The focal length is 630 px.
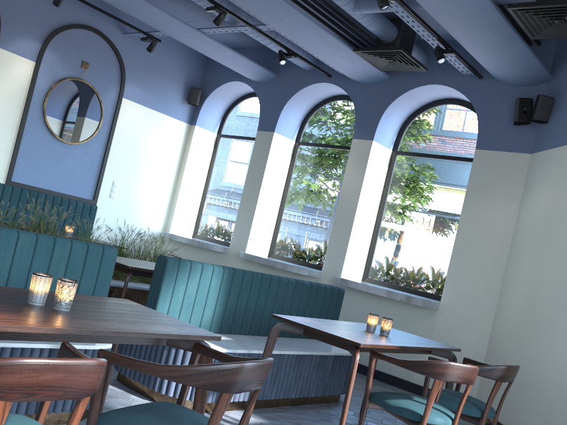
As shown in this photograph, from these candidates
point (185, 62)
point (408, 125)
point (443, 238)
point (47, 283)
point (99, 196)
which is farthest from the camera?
point (185, 62)

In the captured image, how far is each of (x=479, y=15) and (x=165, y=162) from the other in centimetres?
549

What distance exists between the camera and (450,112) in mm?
7564

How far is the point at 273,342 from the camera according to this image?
403 centimetres

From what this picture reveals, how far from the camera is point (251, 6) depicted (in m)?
6.13

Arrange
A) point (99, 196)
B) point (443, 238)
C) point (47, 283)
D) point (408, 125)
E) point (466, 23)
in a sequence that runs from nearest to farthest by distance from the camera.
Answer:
point (47, 283) < point (466, 23) < point (443, 238) < point (408, 125) < point (99, 196)

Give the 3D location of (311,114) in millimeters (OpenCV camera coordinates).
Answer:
(393, -1373, 8870)

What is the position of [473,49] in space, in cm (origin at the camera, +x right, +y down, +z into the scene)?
(177, -152, 592)

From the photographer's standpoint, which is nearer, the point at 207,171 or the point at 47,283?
the point at 47,283

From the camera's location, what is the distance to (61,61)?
314 inches

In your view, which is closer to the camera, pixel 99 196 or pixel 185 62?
pixel 99 196

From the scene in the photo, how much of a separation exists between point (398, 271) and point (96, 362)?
245 inches

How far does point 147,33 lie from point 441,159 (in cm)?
408

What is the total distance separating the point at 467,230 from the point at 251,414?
3557mm

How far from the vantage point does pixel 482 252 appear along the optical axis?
6480 mm

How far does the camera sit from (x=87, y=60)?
8.24 m

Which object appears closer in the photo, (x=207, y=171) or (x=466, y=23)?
(x=466, y=23)

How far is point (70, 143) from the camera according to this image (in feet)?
26.9

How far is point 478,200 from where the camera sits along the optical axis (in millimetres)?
6616

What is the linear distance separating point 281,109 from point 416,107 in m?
1.84

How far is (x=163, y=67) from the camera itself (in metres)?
9.16

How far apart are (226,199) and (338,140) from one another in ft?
6.91

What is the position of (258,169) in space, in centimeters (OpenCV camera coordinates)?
(-34, -59, 865)
